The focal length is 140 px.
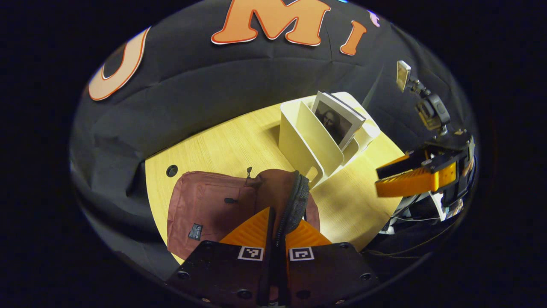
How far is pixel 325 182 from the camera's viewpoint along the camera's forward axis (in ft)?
1.423

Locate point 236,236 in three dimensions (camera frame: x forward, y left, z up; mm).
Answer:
(84, 26, -66)

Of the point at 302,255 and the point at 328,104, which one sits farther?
the point at 328,104

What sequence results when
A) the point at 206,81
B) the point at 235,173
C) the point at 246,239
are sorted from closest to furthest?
the point at 246,239 → the point at 206,81 → the point at 235,173

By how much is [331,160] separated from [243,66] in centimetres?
42.8

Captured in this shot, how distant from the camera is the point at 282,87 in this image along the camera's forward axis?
0.502m

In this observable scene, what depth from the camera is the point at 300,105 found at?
0.404 meters

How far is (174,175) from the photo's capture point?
41.5 cm

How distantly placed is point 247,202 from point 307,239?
0.839 ft

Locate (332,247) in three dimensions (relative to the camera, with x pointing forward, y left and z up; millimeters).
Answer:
(62, -38, -64)

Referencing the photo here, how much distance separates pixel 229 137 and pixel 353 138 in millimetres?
450

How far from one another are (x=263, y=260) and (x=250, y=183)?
0.919 ft

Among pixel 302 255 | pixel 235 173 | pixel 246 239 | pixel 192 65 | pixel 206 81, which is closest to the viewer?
pixel 302 255

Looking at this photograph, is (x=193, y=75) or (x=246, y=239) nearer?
(x=246, y=239)

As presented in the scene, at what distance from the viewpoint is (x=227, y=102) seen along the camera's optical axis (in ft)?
1.420

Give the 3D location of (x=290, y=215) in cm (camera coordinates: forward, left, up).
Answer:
(10.6, -1.5, -5.6)

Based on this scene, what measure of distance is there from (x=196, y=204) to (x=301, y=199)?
11.77 inches

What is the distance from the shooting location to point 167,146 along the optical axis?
461 mm

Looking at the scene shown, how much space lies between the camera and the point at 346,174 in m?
0.454

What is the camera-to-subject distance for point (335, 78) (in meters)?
0.544

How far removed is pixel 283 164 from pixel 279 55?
42.9 centimetres

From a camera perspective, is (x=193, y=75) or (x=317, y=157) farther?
(x=317, y=157)

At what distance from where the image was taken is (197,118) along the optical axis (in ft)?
1.383
